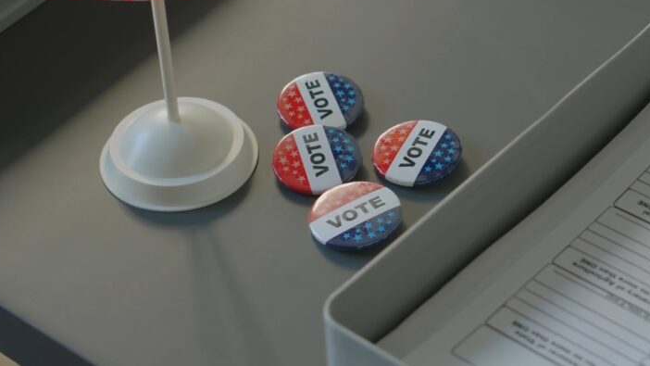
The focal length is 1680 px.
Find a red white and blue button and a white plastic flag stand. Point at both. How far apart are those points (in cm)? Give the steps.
Red white and blue button: pixel (355, 215), depth ≈ 70.2 cm
White plastic flag stand: pixel (178, 145), depth ≈ 71.4 cm
Offset in the image plane ≈ 8.0 cm
Depth offset = 71.4 - 70.2 = 1.2 cm
Total distance = sqrt(offset in the image plane^2 + depth offset^2) = sqrt(8.0^2 + 1.2^2) = 8.1 cm
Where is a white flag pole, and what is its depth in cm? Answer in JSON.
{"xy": [165, 59], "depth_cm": 69.2}
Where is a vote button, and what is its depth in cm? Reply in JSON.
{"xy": [316, 158], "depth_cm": 72.8}
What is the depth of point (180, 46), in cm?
79.9
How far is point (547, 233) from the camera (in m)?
0.660
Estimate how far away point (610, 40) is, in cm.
79.8
